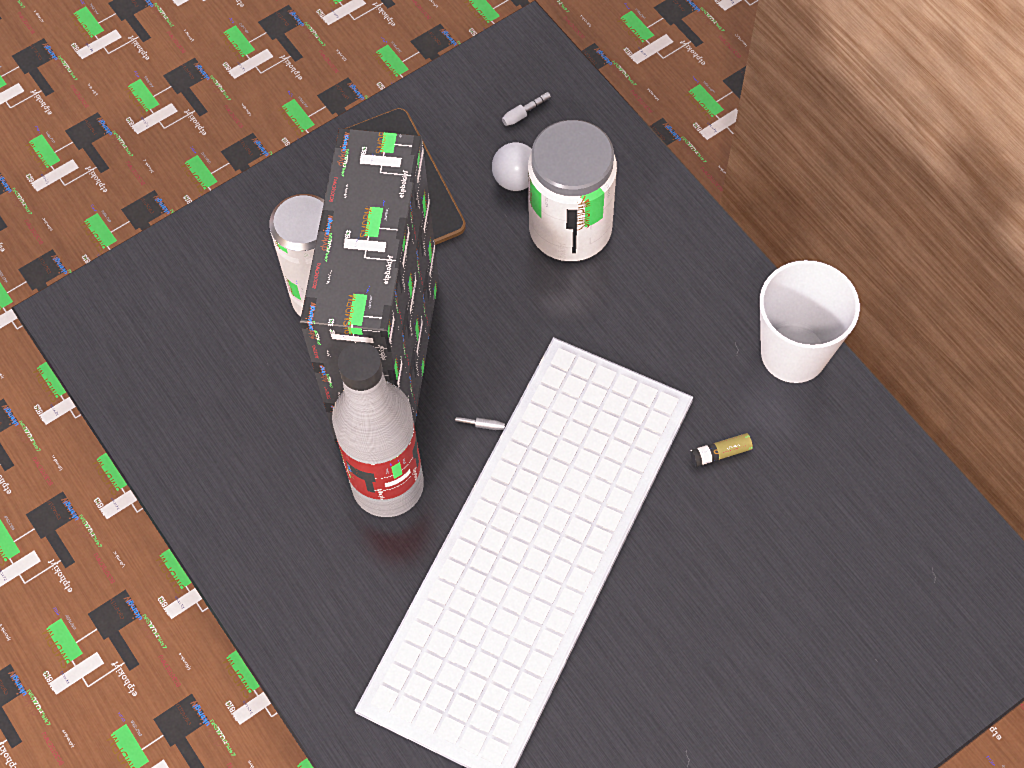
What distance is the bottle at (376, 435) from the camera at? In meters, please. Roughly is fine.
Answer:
1.2
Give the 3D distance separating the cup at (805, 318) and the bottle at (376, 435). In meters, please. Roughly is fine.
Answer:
0.4
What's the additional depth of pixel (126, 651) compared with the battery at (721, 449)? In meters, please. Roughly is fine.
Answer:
0.7
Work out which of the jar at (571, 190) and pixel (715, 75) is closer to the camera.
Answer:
jar at (571, 190)
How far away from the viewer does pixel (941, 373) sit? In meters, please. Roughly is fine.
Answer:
2.0
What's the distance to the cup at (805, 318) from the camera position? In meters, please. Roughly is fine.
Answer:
1.4
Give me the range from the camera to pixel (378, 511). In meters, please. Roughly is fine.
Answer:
1.3
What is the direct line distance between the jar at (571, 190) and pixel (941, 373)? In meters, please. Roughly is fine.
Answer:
0.8
